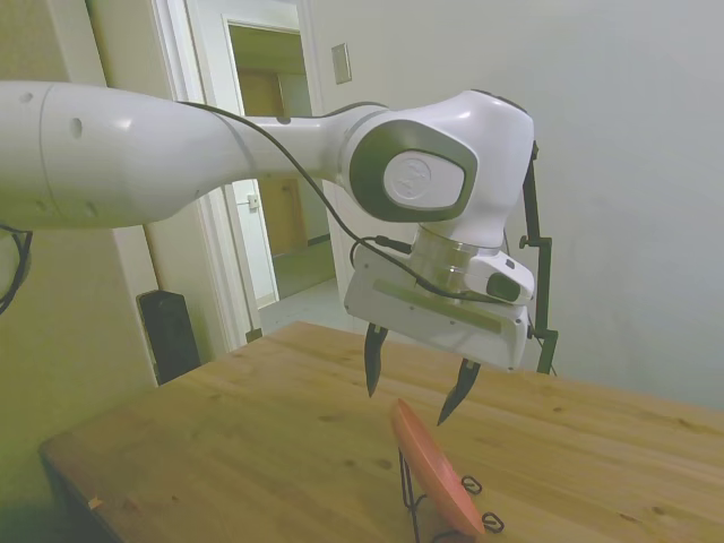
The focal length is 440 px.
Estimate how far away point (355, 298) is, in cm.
49.7
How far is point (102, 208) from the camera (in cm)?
32.0
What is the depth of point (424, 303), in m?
0.471
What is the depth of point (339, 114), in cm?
45.7
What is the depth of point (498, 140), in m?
0.379
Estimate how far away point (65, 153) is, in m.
0.295
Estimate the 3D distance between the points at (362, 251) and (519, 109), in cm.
21.2
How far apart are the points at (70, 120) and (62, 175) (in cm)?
3.7
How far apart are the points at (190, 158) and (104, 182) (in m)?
0.069
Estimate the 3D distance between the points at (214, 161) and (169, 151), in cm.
6.8
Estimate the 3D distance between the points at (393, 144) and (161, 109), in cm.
17.7
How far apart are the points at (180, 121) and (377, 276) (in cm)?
24.2
